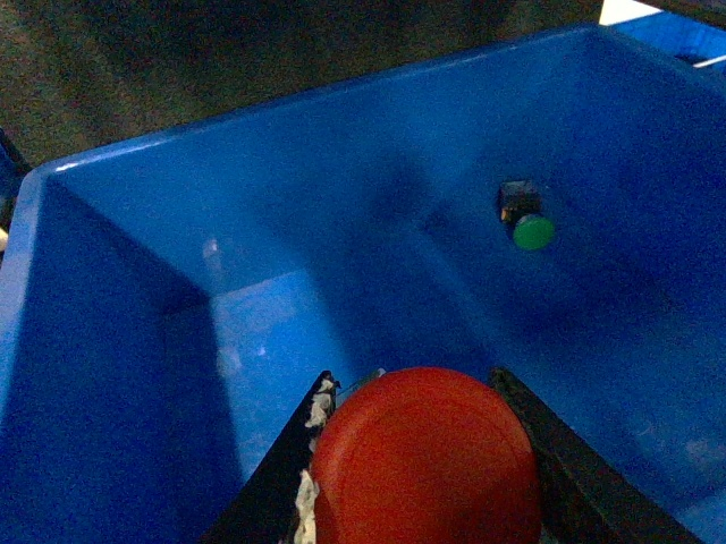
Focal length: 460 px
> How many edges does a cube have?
Twelve
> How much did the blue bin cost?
The photo can't tell me that.
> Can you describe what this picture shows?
A view down into a blue bin with a small dark object with a green round end near the far corner, and a large red round object between dark gripper fingers in the foreground.
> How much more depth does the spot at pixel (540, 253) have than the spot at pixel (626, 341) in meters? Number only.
0.06
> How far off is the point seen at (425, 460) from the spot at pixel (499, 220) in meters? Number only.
0.41
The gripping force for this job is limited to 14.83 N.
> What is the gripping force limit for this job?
14.83 N
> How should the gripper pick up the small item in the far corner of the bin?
Gently, keeping clear of the bin walls.
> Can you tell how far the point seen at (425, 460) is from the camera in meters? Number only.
0.07
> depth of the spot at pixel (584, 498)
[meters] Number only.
0.06
